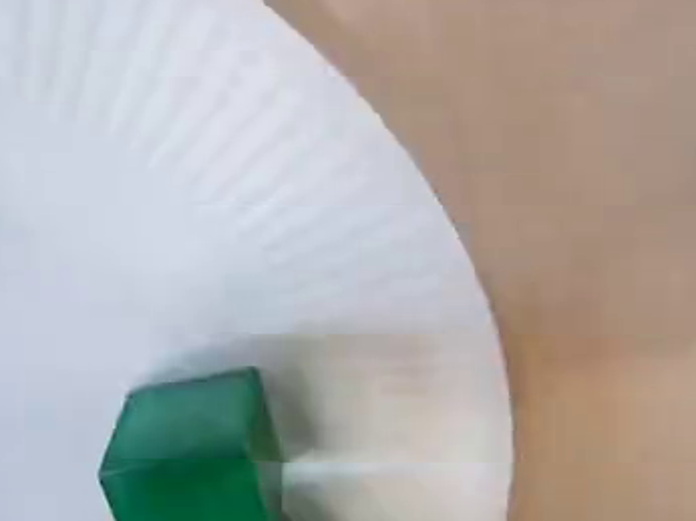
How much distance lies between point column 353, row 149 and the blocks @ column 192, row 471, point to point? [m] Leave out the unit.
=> 0.050
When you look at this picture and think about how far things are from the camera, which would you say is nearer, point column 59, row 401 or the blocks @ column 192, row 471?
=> blocks @ column 192, row 471
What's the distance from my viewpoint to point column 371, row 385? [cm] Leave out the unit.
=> 11.5
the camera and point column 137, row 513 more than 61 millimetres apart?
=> Yes
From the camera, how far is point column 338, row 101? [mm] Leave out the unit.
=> 95
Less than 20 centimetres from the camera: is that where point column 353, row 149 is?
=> Yes
